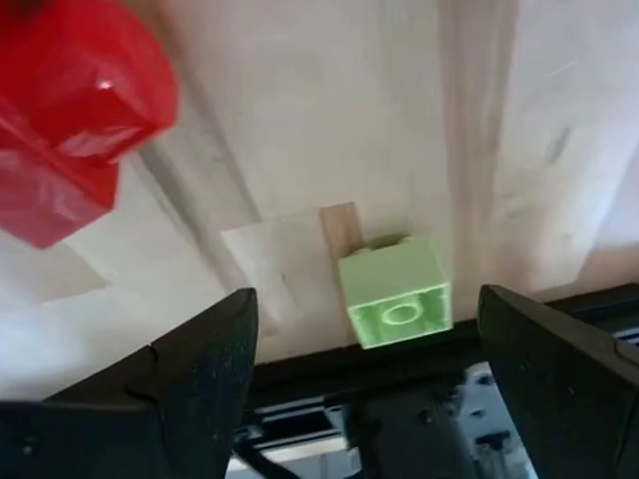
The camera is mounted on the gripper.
> If objects were handed over in order from the top of the image to the bottom, which of the pale green block located at <396, 293> or the red block located at <40, 99> would be handed over first?
a: the red block
b: the pale green block
a
> If the picture were rotated 90 degrees to the right, would the red block located at <40, 99> sit below or above the pale green block located at <396, 293>?
a: above
b: below
a
> Suppose someone insists the pale green block located at <396, 293> is not closer to the camera than the red block located at <40, 99>. Are they wrong or right?
a: right
b: wrong
a
> Suppose a detector swapped the horizontal pixel positions of the pale green block located at <396, 293> and the red block located at <40, 99>, with x growing rightward. Would the x-value it gives the red block located at <40, 99> be too small or too large?
a: too small
b: too large
b
> If a lamp at the camera lit two equally pale objects, which would get less light, the red block located at <40, 99> or the pale green block located at <396, 293>?
a: the pale green block
b: the red block
a
